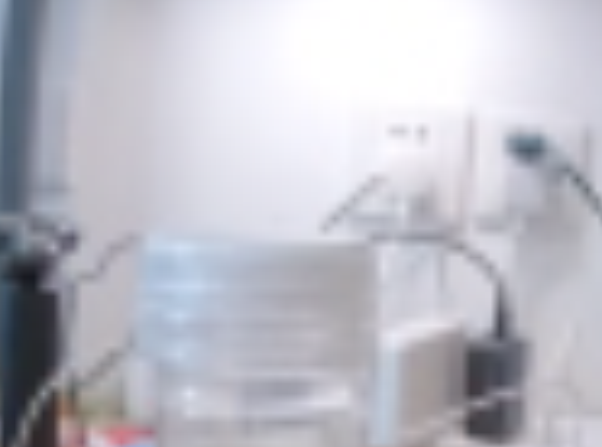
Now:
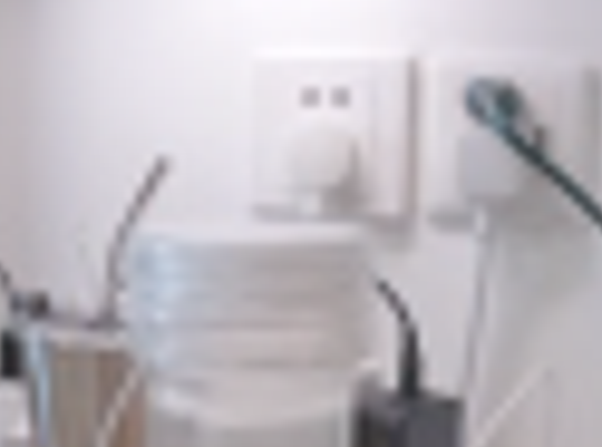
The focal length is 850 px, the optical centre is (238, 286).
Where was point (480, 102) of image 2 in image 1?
[518, 145]
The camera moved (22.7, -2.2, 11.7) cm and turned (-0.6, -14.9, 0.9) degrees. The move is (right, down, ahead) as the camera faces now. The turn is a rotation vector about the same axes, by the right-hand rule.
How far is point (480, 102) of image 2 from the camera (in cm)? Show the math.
Match in image 1: (518, 145)
Lens distortion: too large to triangulate
Depth by eye ≈ 39.5 cm
